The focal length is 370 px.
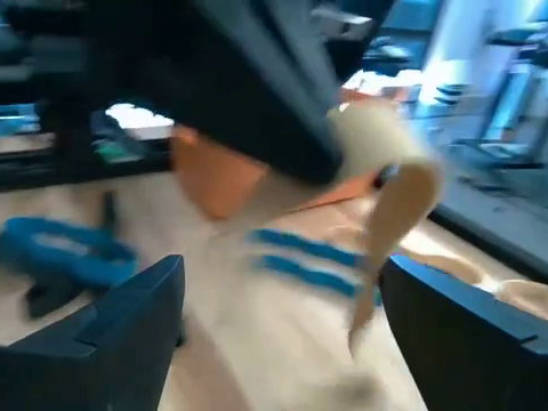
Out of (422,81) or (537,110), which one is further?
(422,81)

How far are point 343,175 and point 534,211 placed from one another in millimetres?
3128

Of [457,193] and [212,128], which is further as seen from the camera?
[457,193]

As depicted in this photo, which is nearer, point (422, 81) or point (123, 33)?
point (123, 33)

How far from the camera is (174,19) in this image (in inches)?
3.60

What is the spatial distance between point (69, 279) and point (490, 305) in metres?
0.289

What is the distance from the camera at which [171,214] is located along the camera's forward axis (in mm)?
410

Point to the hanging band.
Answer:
(388,217)

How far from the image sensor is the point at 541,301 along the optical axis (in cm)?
34.8

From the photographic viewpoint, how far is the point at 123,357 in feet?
0.210

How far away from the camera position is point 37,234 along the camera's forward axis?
335 millimetres

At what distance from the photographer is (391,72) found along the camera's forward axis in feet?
9.963

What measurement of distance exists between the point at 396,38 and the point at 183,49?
317.1 centimetres

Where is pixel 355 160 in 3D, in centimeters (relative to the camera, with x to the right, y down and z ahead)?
(1.8, -1.0, 8.3)

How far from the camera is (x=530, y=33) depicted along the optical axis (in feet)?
9.457

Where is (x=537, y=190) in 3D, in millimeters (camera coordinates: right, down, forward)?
(1981, -117, 2917)

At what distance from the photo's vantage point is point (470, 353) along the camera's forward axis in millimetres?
71

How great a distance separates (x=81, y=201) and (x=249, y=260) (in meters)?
0.212
